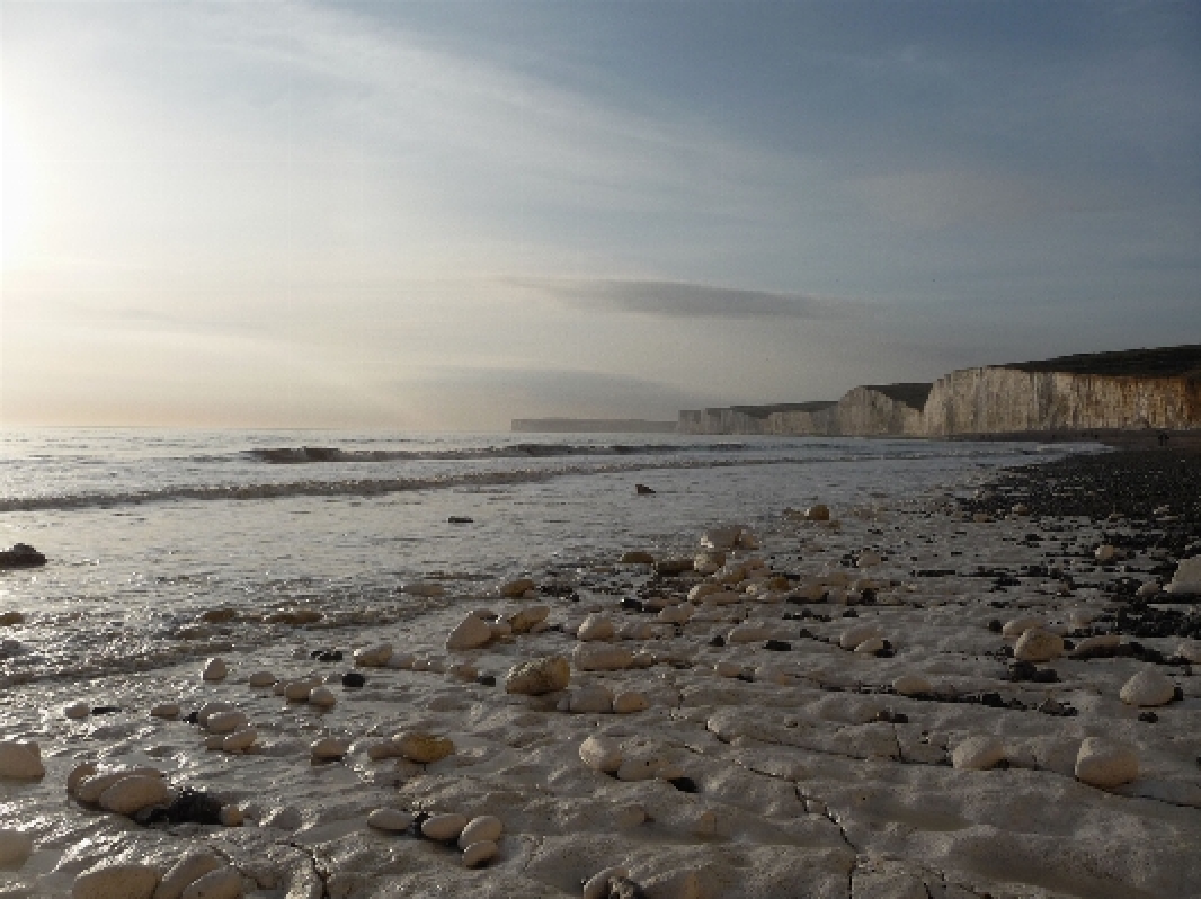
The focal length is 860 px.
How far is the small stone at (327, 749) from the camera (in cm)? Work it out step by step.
Endpoints: (310, 751), (348, 747)
Real size: about 17.7 cm
Size in pixels = sqrt((348 - 310)^2 + (751 - 747)^2) = 38 px
Distance from the camera = focal length * real size / size in pixels = 860 * 17.7 / 38 = 400.6 cm
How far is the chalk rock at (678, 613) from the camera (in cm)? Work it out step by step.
Endpoints: (657, 616), (694, 612)
Real size: about 30.2 cm
Size in pixels = sqrt((694 - 657)^2 + (616 - 612)^2) = 37 px
Distance from the camera = focal length * real size / size in pixels = 860 * 30.2 / 37 = 701.9 cm
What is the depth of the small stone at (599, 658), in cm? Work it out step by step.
Endpoints: (572, 656), (633, 656)
Real size: about 40.0 cm
Size in pixels = 633 - 572 = 61 px
Distance from the camera = focal length * real size / size in pixels = 860 * 40.0 / 61 = 563.9 cm
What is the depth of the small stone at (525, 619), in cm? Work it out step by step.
Endpoints: (510, 629), (549, 608)
Real size: about 35.2 cm
Size in pixels = sqrt((549 - 510)^2 + (629 - 608)^2) = 44 px
Distance from the camera = focal length * real size / size in pixels = 860 * 35.2 / 44 = 688.0 cm
